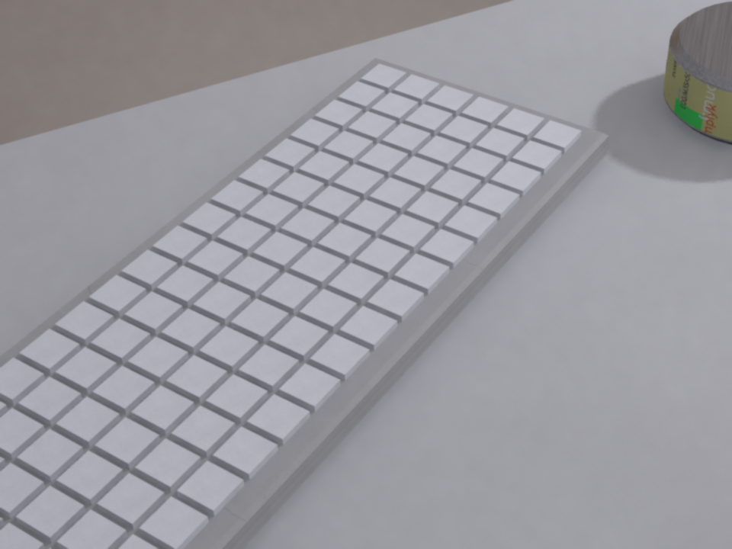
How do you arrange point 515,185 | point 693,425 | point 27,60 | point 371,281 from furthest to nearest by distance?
1. point 27,60
2. point 515,185
3. point 371,281
4. point 693,425

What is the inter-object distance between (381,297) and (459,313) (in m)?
0.035

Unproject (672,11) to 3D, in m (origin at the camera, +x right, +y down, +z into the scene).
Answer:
(0.166, -0.142, 0.716)

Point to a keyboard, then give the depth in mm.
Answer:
(271, 315), 513 mm

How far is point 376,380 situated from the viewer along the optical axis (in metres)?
0.490

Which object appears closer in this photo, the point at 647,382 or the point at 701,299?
the point at 647,382

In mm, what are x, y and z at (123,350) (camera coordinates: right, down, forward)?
(-92, 29, 501)

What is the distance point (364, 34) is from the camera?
255.9 centimetres

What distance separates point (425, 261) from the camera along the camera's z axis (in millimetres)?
535

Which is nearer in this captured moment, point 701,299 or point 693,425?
point 693,425

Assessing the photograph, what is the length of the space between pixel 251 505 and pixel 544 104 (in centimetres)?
29.0

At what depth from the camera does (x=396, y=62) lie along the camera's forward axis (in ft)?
2.247

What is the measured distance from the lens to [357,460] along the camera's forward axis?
0.478m

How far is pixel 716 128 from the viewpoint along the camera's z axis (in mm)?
613

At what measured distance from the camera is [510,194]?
56.7cm

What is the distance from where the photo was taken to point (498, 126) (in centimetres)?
60.8

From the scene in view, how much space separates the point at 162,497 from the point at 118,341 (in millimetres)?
80

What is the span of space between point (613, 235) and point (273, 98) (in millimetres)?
192
